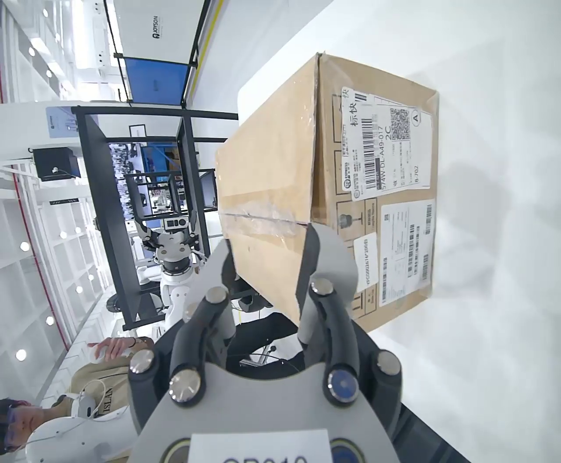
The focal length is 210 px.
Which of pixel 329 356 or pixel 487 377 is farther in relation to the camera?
pixel 487 377

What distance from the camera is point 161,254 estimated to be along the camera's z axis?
0.47 meters

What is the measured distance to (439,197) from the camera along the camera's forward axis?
229 mm

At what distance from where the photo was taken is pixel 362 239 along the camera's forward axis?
185mm

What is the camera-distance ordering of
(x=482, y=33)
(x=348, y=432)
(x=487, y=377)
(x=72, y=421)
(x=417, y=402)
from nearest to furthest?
(x=348, y=432)
(x=482, y=33)
(x=487, y=377)
(x=417, y=402)
(x=72, y=421)

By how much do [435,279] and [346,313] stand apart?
0.810 feet

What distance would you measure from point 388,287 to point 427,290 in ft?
0.26

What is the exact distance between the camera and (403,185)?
20.1cm

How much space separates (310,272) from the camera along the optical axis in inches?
3.69

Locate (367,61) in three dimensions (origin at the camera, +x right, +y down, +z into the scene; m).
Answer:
(0.128, -0.225, 0.276)

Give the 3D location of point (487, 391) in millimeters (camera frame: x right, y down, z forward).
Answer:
(234, 179, 205)

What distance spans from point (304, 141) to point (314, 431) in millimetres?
164

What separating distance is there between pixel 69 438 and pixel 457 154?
75.6 centimetres

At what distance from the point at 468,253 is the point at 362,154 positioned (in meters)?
0.16

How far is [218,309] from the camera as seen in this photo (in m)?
0.08

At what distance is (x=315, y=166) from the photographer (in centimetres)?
16.1

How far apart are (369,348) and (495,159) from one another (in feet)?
0.75

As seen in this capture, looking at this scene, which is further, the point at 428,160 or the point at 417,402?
the point at 417,402

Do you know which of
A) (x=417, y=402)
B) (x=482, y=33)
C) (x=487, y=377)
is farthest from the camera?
(x=417, y=402)

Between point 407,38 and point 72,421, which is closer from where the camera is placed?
point 407,38

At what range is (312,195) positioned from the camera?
6.60 inches

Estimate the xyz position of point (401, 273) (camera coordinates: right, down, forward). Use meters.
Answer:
(0.136, 0.050, 0.221)

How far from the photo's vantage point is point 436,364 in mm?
255
